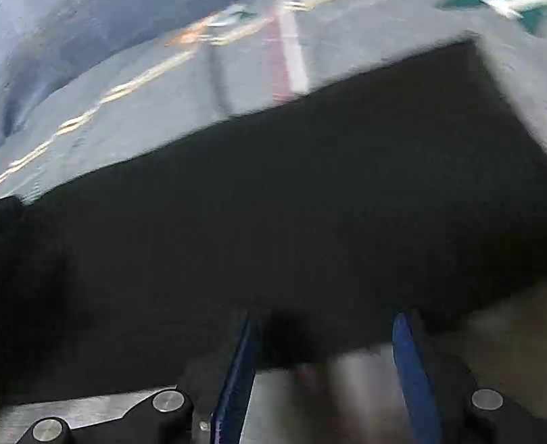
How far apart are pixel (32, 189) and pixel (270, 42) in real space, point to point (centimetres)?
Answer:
About 22.3cm
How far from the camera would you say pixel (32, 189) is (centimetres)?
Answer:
About 30.5cm
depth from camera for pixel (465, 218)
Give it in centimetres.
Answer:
About 13.4cm
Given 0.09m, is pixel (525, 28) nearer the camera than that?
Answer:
No
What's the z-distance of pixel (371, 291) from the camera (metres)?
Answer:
About 0.136m
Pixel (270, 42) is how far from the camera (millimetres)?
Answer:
About 263mm
